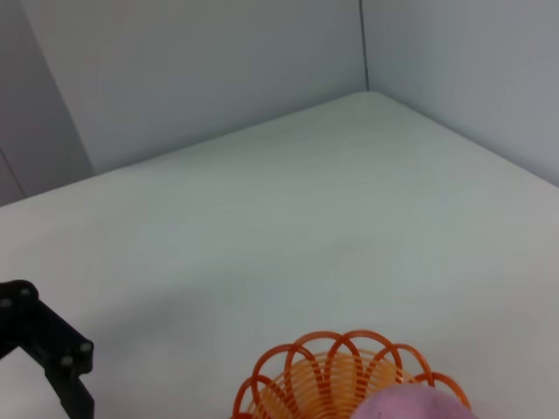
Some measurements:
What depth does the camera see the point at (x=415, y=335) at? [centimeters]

37.4 centimetres

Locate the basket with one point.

(x=324, y=374)

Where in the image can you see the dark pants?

Dark pants not found

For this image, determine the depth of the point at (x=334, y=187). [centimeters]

56.3 centimetres

